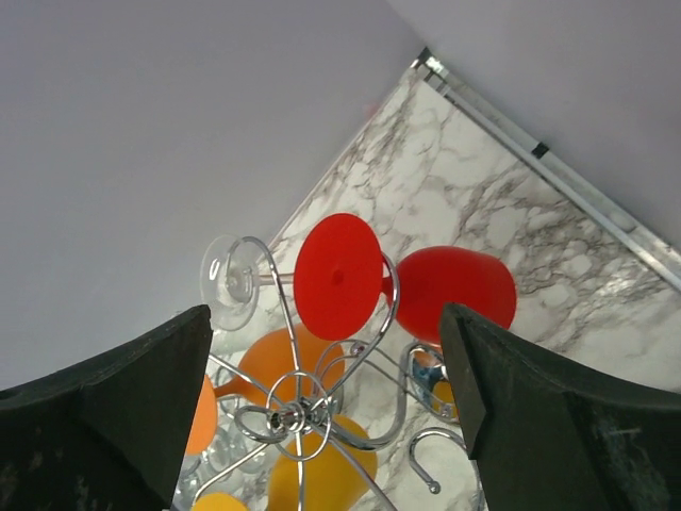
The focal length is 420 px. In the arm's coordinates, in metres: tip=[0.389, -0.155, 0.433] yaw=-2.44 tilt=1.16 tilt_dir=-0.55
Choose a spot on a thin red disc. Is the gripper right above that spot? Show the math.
Thin red disc: pixel (338, 265)
Spot straight below the gripper: (554, 327)
Gap right in the picture ~ -0.054 m
Gap up in the picture ~ 0.034 m
Picture right, in the arm's axes = (cos(yaw), sin(yaw)) = (cos(-2.44), sin(-2.44)) = (-0.764, -0.645)
Picture up, in the arm's axes = (-sin(yaw), cos(yaw)) = (0.645, -0.764)
Move = gap right * picture right + gap up * picture up = -0.054 * (-0.764, -0.645) + 0.034 * (0.645, -0.764) = (0.063, 0.009) m
New position = tip + move = (0.389, -0.155) + (0.063, 0.009) = (0.452, -0.146) m
Distance to move = sqrt(0.063**2 + 0.009**2) = 0.064 m
Lined up (within 0.02 m)? 0.064 >= 0.02, so no
